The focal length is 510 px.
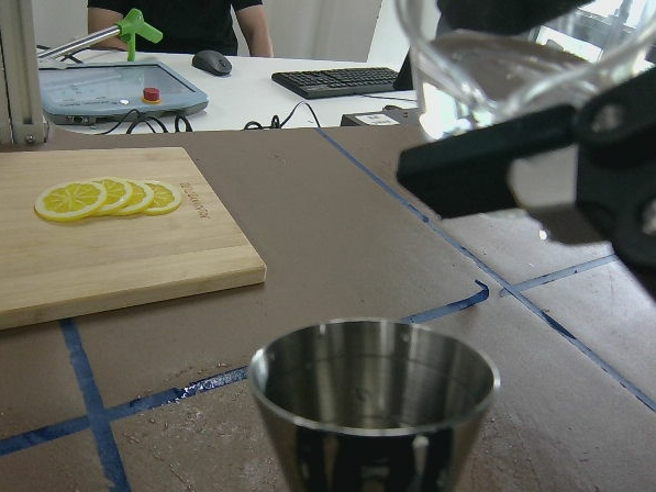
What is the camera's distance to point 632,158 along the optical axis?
2.89 inches

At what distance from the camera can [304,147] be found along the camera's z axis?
71.0 centimetres

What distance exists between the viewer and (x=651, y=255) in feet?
0.23

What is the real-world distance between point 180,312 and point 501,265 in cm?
34.5

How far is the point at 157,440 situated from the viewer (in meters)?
0.30

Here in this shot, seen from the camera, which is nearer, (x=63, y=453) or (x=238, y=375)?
(x=63, y=453)

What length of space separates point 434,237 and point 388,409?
1.491 ft

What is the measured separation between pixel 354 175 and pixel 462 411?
56.1 cm

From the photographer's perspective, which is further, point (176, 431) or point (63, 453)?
point (176, 431)

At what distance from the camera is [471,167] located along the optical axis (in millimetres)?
98

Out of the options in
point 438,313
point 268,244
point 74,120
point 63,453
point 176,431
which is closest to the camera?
point 63,453

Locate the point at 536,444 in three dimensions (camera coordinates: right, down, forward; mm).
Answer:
(148, 140, 362)

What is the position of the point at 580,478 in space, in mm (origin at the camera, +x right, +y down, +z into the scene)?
(171, 157, 345)

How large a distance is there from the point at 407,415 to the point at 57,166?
480mm

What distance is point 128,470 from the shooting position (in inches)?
11.17

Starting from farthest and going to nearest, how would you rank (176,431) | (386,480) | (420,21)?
(176,431), (420,21), (386,480)

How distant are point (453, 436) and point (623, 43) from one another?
9.7 centimetres

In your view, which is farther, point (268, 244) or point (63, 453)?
point (268, 244)

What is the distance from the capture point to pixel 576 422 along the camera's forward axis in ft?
1.27

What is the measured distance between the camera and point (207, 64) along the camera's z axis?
1.22 meters

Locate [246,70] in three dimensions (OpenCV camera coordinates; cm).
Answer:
(-20.5, -44.2, 128.8)

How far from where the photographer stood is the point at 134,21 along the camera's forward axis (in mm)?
1084
